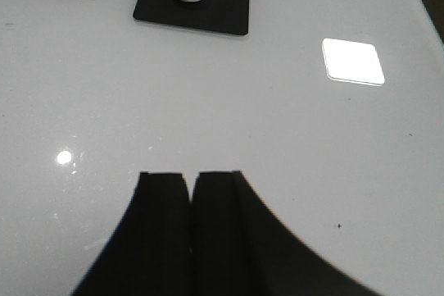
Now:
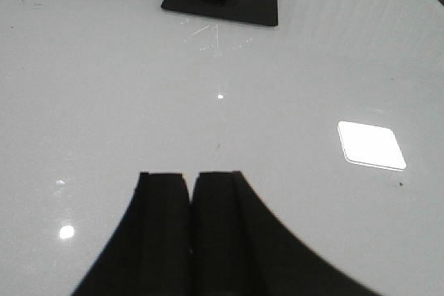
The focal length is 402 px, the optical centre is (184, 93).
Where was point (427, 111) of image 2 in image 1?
[377, 136]
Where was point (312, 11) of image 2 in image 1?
[284, 8]
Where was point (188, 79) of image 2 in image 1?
[160, 116]
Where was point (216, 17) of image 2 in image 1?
[188, 27]
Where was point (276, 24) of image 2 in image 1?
[247, 31]
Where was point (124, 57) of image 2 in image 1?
[99, 92]
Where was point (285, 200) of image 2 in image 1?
hidden
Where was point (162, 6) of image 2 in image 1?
[134, 16]
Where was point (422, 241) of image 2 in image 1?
hidden
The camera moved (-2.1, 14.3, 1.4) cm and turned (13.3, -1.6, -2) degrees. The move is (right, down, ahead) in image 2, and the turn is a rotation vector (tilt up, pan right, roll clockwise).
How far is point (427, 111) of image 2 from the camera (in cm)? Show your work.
Match in image 1: (377, 136)
Lens distortion: small
With the camera's turn undone = (377, 136) rotated by (-13.3, 1.6, 2) degrees = (399, 244)
Parallax in y = 244 − 111 = 133 px
Pixels from centre = 244 − 93 = 151 px
Depth = (focal length × move down − pixels from centre × move ahead) ÷ parallax = (402 × 14.3 − 151 × 1.4) ÷ 133 = (5748.6 − 211.4) ÷ 133 = 5537.2 ÷ 133 = 41.6 cm
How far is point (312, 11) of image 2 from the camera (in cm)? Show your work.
Match in image 1: (284, 8)
Lens distortion: small
With the camera's turn undone = (284, 8) rotated by (-13.3, 1.6, 2) degrees = (295, 106)
Parallax in y = 106 − 11 = 95 px
Pixels from centre = 106 − 93 = 13 px
Depth = (focal length × move down − pixels from centre × move ahead) ÷ parallax = (402 × 14.3 − 13 × 1.4) ÷ 95 = (5748.6 − 18.2) ÷ 95 = 5730.4 ÷ 95 = 60.3 cm
